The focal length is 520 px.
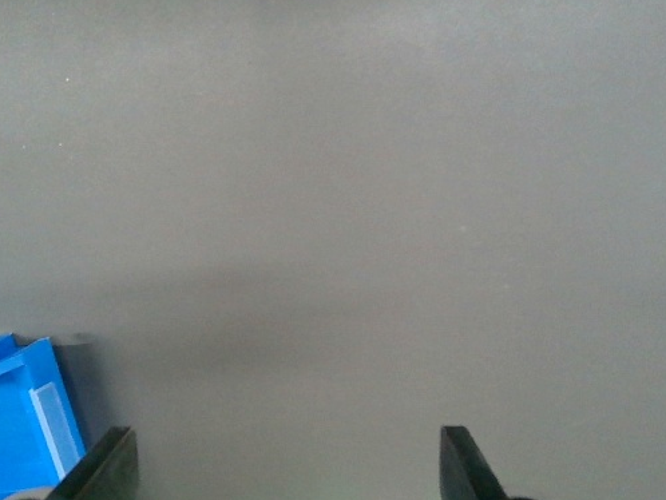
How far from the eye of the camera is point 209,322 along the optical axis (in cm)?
60.6

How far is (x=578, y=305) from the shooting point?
59.8 cm

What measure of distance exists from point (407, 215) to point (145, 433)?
0.425m

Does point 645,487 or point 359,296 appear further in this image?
point 645,487

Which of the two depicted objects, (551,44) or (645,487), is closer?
(551,44)

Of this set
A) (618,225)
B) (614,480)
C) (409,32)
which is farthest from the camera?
(614,480)

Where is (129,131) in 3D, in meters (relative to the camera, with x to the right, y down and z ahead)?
(-0.220, -0.128, 0.551)

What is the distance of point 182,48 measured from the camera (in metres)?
0.530

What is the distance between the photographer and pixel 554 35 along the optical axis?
52.6cm

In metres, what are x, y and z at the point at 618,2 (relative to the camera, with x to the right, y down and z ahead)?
(0.278, -0.242, 0.518)

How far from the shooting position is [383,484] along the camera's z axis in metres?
0.658

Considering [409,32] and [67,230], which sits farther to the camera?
[67,230]

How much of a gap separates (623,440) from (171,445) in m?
0.564

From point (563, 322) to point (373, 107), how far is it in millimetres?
328

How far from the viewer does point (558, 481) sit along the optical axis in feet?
2.144

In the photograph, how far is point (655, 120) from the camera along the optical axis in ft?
1.790

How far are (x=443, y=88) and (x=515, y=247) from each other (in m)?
0.191

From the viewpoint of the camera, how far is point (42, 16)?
0.522 meters

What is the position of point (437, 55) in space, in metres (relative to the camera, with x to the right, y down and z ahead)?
(0.106, -0.197, 0.531)

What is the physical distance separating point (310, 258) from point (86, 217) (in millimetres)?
259

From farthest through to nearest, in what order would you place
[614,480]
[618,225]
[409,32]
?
[614,480] → [618,225] → [409,32]

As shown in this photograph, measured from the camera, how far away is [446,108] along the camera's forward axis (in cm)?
54.5

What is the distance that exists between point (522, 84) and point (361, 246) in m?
0.235
